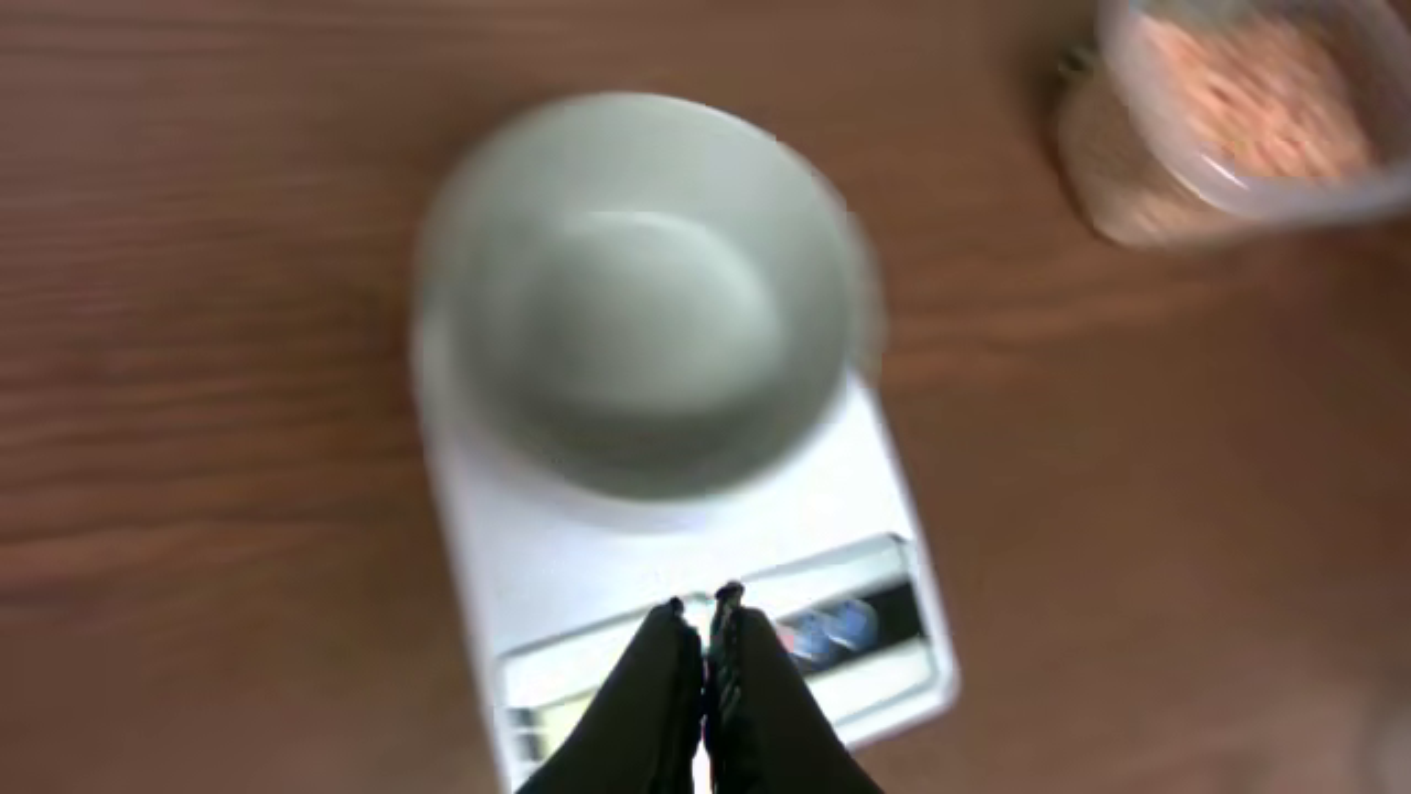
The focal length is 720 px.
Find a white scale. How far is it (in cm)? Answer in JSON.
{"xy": [569, 559], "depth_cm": 22.7}
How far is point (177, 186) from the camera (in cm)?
25.5
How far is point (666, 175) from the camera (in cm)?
22.8
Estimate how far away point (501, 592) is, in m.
0.220
